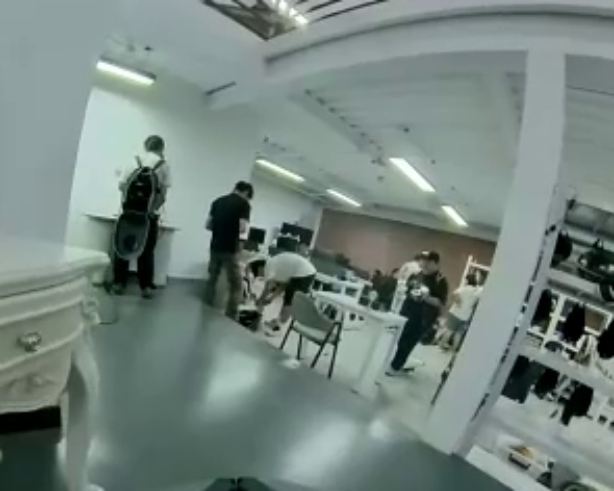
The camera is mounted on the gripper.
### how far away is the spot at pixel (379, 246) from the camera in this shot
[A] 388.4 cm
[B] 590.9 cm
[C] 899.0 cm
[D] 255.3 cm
[B]

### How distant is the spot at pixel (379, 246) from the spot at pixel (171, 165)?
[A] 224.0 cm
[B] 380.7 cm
[B]

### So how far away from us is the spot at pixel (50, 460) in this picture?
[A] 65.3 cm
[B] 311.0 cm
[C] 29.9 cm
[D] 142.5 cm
[A]

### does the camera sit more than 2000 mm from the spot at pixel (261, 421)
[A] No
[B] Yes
[A]

